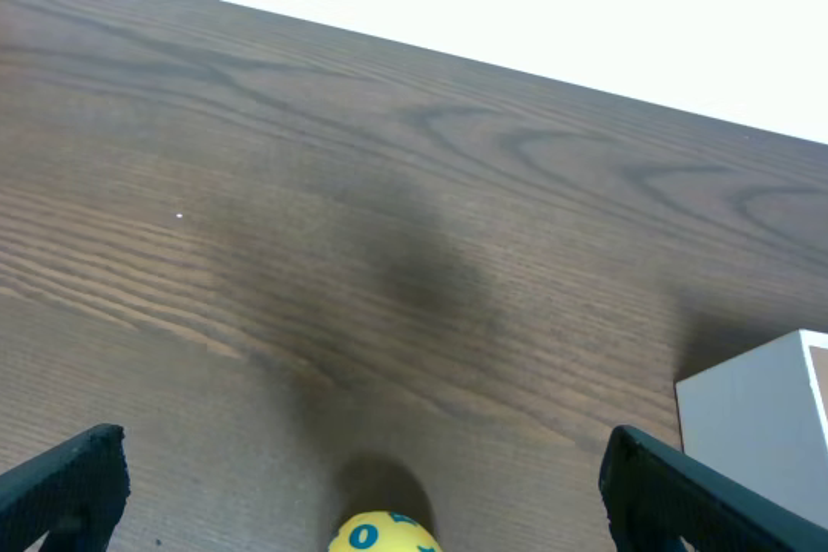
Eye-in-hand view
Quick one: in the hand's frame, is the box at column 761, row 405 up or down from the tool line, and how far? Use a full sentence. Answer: The up/down offset of the box at column 761, row 405 from the tool axis, in gripper coordinates, is 0.11 meters down.
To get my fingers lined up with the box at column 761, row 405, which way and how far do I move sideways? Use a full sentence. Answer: The side offset from the fingertips to the box at column 761, row 405 works out to 0.22 meters right.
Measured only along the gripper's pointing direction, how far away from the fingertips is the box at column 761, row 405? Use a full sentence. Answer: Along where the gripper points, the separation between its tips and the box at column 761, row 405 is 0.14 meters.
